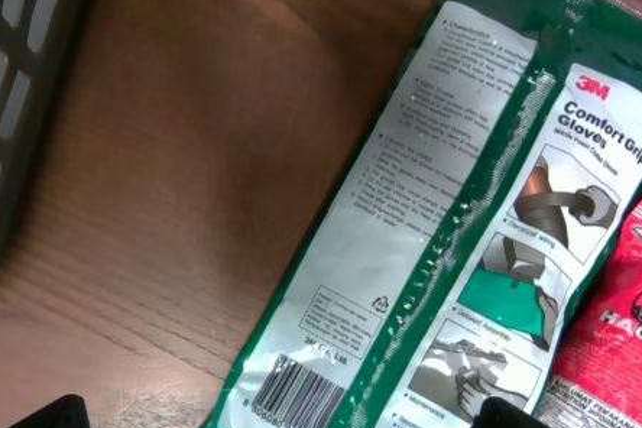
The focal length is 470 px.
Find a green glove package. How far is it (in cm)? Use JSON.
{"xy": [545, 94], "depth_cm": 22.5}
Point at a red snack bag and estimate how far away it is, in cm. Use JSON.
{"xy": [639, 401], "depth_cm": 20.9}
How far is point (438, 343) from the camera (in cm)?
22.4
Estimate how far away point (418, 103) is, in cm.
23.1
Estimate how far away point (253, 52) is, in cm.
24.1
